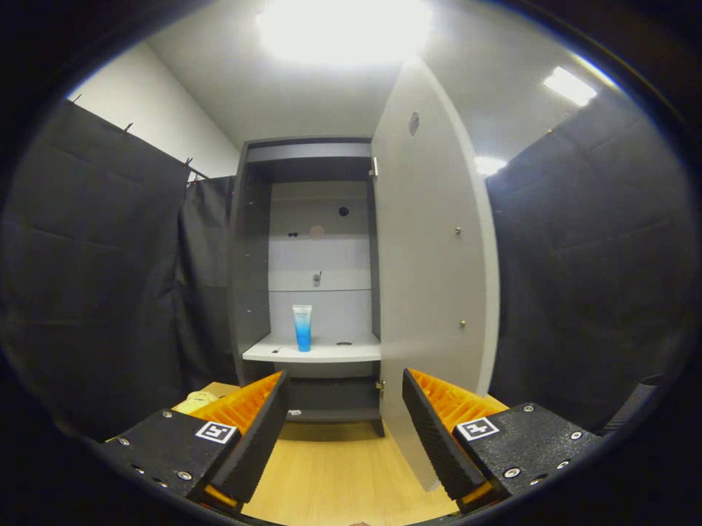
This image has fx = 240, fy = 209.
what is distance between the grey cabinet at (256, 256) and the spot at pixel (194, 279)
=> about 24.4 inches
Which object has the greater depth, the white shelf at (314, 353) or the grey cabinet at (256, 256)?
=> the grey cabinet
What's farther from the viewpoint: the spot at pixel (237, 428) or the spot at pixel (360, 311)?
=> the spot at pixel (360, 311)
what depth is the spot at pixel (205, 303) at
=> about 38.7 inches
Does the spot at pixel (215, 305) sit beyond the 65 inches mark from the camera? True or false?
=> false
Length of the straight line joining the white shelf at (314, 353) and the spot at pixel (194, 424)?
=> about 19.9 inches
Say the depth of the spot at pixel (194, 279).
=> about 39.5 inches
